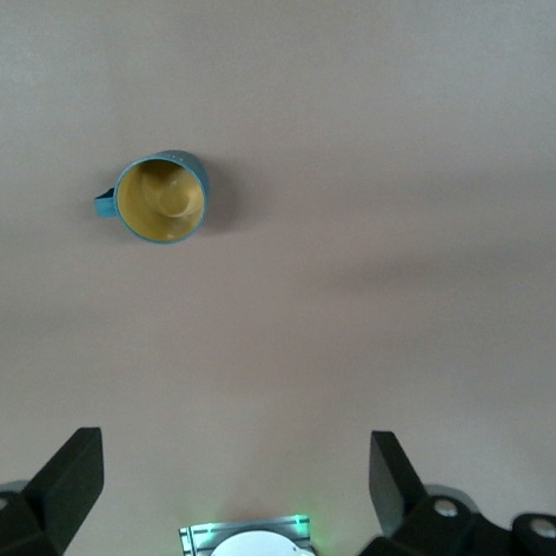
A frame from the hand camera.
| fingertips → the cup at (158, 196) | 389 mm |
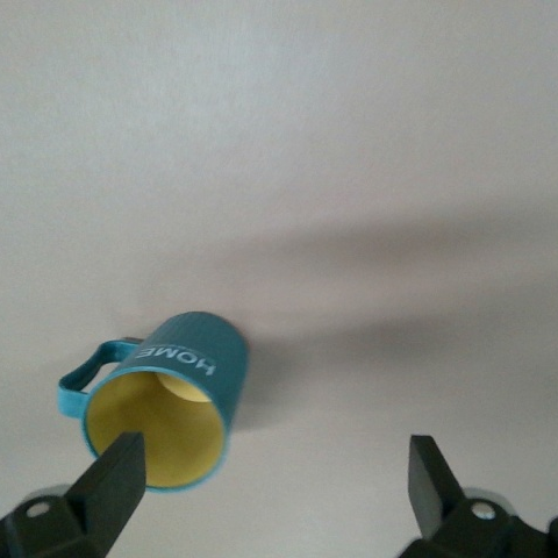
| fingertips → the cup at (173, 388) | 186 mm |
